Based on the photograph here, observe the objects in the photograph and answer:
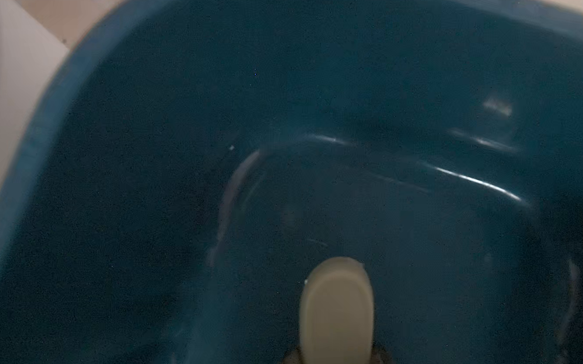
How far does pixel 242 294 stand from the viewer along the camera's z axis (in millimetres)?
115

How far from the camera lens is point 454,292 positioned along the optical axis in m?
0.106

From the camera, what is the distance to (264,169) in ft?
0.396

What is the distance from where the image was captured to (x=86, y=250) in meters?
0.072

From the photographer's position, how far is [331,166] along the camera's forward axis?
0.390ft

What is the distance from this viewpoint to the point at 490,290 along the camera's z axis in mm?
104

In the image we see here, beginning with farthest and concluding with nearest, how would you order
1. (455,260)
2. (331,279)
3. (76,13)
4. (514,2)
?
(76,13)
(455,260)
(331,279)
(514,2)

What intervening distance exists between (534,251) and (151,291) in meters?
0.140

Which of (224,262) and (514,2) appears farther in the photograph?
(224,262)

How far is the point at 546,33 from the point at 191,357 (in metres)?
0.141

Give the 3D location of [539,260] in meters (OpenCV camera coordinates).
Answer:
(0.098, 0.029, 0.102)

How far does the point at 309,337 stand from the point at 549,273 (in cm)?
9.7

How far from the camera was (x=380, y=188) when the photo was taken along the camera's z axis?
0.116m

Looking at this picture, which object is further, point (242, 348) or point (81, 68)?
point (242, 348)

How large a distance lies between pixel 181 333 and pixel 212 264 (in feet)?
0.082

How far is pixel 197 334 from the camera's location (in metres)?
0.113

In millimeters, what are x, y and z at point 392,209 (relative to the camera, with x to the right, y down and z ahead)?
(41, 10, 114)

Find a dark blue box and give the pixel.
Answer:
[136, 171]
